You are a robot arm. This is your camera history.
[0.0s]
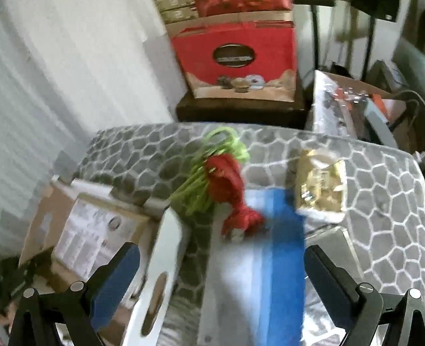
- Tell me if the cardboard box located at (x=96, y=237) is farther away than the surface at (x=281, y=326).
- Yes.
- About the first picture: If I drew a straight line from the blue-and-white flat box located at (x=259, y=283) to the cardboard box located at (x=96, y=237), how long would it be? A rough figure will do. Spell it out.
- Sixteen centimetres.
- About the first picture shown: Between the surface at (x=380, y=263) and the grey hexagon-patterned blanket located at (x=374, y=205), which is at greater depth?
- The grey hexagon-patterned blanket located at (x=374, y=205).
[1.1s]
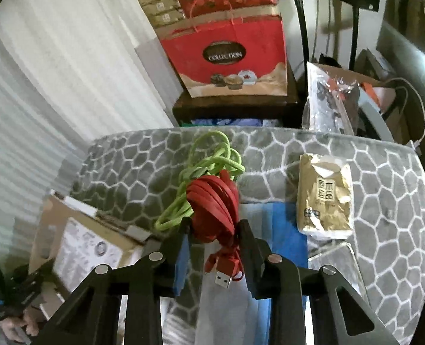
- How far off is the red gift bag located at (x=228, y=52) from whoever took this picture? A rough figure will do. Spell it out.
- Forty-one centimetres.
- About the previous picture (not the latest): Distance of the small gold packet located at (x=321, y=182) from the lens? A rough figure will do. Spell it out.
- Eighteen centimetres.
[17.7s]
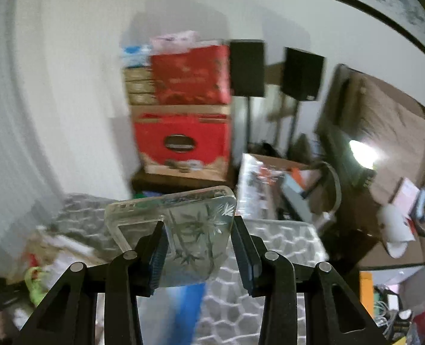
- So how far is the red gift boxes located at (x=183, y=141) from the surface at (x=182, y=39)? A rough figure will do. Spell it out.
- Thirty-seven centimetres.
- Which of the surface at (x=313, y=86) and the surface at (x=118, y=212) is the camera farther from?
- The surface at (x=313, y=86).
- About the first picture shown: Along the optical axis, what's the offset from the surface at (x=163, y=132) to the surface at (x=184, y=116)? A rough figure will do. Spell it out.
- Thirty-seven centimetres.
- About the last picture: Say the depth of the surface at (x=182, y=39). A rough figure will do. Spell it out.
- Fifty-one centimetres.
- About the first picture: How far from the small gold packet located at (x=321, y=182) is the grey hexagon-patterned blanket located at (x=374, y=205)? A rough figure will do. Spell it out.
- Eight centimetres.
